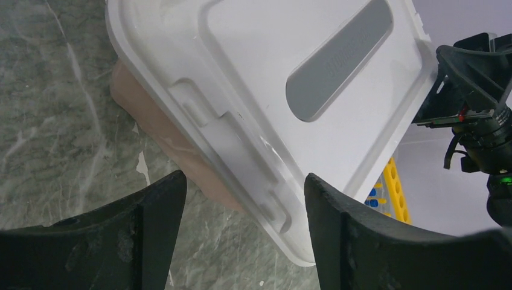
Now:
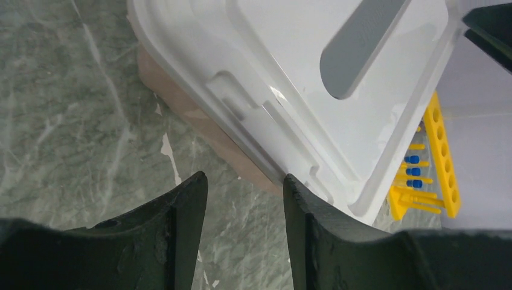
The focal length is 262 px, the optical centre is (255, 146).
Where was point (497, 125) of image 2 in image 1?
[433, 153]
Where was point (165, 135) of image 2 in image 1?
[141, 153]
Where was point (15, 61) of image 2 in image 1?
out of view
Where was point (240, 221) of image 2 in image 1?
[212, 242]
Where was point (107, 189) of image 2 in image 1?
[77, 206]
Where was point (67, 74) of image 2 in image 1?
[46, 89]
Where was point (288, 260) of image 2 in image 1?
[260, 283]
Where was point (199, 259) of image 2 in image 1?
[171, 283]
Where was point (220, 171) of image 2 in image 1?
[193, 191]
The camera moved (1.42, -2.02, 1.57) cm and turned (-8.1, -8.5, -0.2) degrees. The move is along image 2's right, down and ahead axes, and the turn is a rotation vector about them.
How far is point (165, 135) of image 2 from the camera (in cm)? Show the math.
Same point in image 1: (141, 153)
Lens distortion: small
With the camera's turn undone = (141, 153) rotated by (8.1, 8.5, 0.2) degrees = (184, 116)
Shift in x = 184 - 165 = 19 px
Pixels from centre = 184 - 255 = -71 px
Depth = (focal length · move right - pixels from centre · move ahead) / shift = (262 · 1.42 - (-71) · 1.57) / 19 = (372.04 - (-111.47)) / 19 = 483.51 / 19 = 25.4 cm
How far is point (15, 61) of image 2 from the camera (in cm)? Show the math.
Same point in image 1: out of view, so can't triangulate
Depth by eye ≈ 19.2 cm
